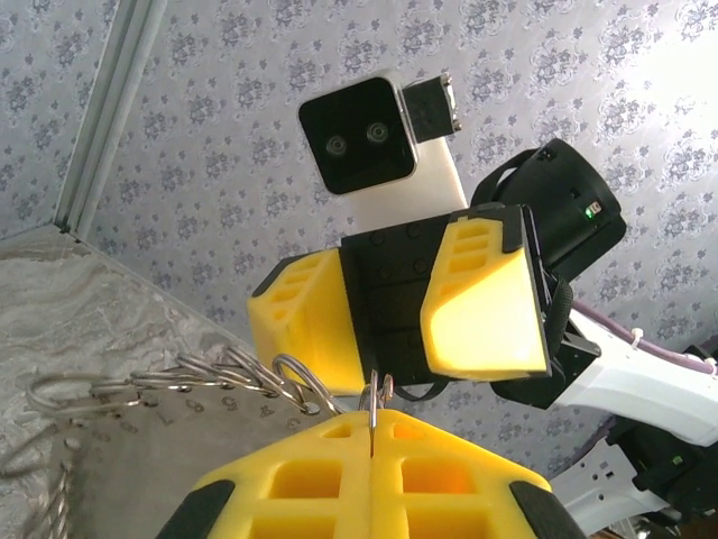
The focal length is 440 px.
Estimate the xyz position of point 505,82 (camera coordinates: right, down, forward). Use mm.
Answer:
(195, -259, 604)

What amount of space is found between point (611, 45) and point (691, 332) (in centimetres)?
46.0

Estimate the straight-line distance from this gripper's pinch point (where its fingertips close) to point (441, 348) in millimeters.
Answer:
27

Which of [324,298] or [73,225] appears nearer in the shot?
[324,298]

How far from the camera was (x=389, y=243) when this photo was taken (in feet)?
0.617

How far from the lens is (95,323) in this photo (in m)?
0.627

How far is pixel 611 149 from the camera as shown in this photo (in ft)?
2.014

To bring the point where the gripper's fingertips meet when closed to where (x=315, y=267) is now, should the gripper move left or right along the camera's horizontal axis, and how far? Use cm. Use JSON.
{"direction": "left", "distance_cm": 1.9}

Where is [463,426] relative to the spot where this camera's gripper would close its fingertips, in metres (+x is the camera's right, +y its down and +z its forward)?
(0.187, 0.260, 0.739)

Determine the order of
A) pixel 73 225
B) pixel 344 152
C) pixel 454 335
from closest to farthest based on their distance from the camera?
pixel 454 335
pixel 344 152
pixel 73 225

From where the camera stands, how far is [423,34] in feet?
1.962

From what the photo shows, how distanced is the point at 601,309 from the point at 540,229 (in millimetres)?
554

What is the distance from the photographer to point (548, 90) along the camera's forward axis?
0.599m

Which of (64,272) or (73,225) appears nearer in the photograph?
(64,272)

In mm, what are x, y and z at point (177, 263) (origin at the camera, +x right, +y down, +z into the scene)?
(-341, -13, 802)

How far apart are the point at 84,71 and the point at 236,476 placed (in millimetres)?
753

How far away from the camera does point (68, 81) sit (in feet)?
2.011

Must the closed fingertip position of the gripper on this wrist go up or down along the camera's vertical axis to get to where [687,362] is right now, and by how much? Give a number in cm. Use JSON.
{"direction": "down", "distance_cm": 3.8}

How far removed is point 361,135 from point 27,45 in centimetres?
57.3

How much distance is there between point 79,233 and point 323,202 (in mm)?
463

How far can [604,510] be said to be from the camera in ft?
1.367

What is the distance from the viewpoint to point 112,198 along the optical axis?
77.0 cm

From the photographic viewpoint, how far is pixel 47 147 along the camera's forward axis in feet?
2.136

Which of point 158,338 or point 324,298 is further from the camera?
point 158,338

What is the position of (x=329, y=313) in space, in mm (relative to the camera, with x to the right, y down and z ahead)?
(-13, 16, 157)

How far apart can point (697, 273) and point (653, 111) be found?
0.844 ft

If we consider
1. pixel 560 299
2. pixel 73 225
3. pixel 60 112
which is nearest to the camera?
pixel 560 299
